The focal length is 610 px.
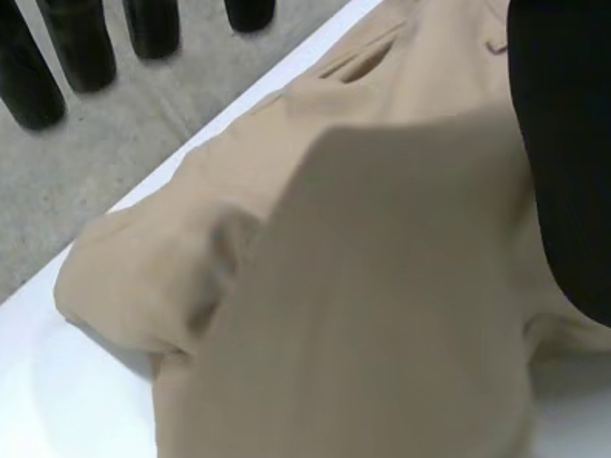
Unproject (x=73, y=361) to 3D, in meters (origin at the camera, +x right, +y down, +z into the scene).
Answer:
(-0.154, 0.088, 0.388)

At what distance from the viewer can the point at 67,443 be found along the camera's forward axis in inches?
12.54

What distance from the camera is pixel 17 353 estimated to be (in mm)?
450

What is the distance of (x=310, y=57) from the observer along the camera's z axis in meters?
0.644

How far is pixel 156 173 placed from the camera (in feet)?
2.059

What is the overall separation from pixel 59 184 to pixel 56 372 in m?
0.259

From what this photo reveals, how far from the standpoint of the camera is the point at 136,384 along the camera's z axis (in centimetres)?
32.7

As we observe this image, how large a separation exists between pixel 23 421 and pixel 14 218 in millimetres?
273

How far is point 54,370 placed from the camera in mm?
392

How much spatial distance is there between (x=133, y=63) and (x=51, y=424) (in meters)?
0.392

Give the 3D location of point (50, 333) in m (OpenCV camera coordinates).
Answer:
(-0.194, 0.080, 0.445)

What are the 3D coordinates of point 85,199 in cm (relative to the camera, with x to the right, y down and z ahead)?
(-22.6, -3.0, 60.7)

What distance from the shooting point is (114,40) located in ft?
1.960

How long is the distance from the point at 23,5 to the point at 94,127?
12.8 centimetres

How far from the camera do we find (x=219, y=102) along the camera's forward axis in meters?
0.669

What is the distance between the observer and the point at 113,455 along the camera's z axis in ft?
0.947
